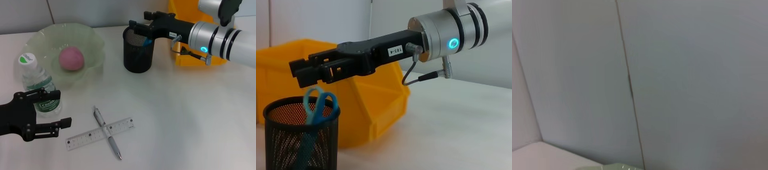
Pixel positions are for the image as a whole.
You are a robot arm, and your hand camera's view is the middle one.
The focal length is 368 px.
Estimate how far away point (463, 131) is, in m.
0.64
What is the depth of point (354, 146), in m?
0.55
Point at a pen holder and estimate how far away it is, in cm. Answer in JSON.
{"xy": [302, 163], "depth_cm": 39.6}
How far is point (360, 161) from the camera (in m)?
0.51
